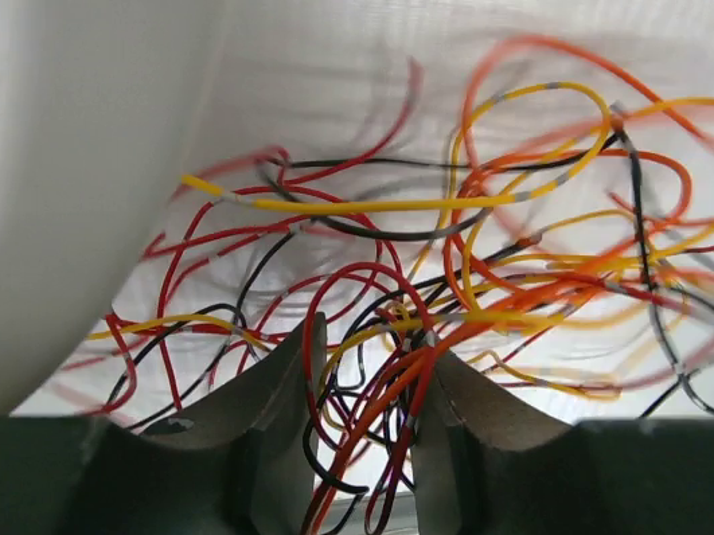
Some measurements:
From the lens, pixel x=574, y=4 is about 118mm away.
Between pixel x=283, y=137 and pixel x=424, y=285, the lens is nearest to pixel x=283, y=137.
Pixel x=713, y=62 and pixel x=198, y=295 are 158mm apart.
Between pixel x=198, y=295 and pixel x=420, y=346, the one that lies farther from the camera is pixel x=198, y=295.
